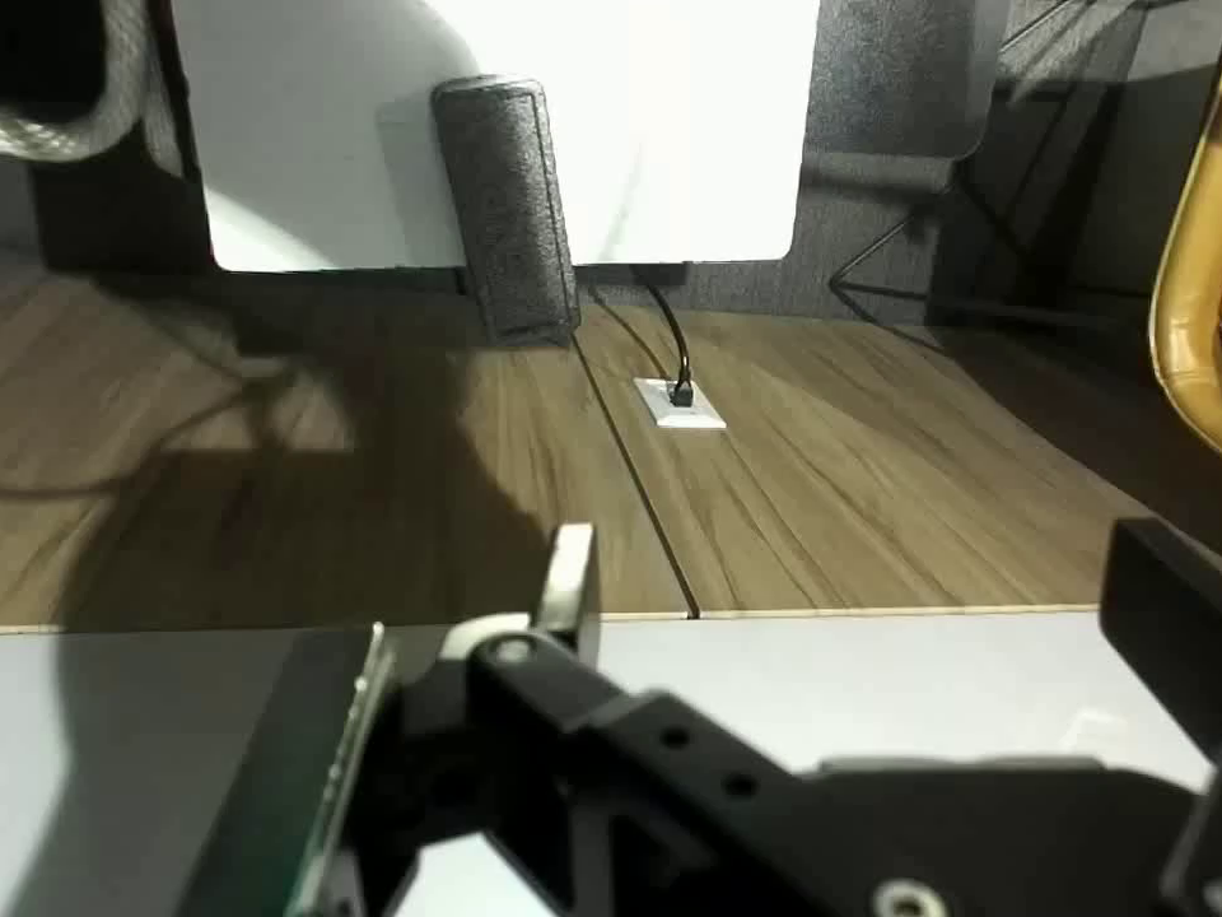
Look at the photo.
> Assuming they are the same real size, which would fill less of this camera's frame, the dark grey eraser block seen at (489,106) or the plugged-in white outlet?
The plugged-in white outlet
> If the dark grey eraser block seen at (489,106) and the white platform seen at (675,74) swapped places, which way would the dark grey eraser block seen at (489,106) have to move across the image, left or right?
Right
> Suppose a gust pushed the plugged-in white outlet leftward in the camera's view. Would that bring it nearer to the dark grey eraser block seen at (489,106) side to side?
Yes
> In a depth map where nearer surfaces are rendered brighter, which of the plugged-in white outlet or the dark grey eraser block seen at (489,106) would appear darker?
The plugged-in white outlet
